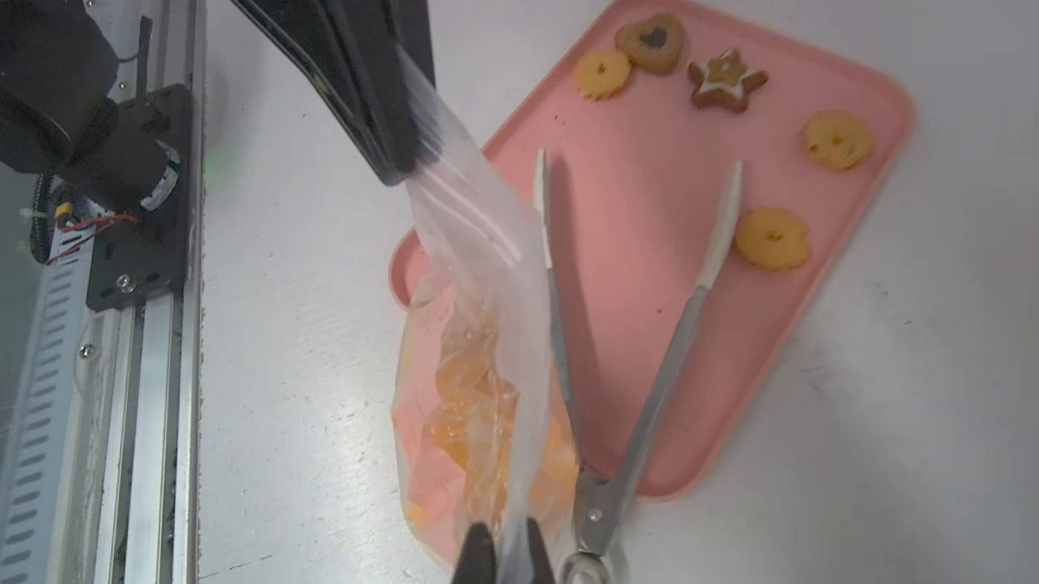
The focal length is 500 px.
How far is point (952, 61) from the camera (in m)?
0.344
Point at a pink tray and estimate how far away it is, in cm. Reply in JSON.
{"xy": [804, 297], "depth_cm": 28.3}
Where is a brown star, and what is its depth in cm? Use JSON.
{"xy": [729, 74], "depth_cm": 34.6}
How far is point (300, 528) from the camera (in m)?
0.277
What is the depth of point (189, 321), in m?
0.348
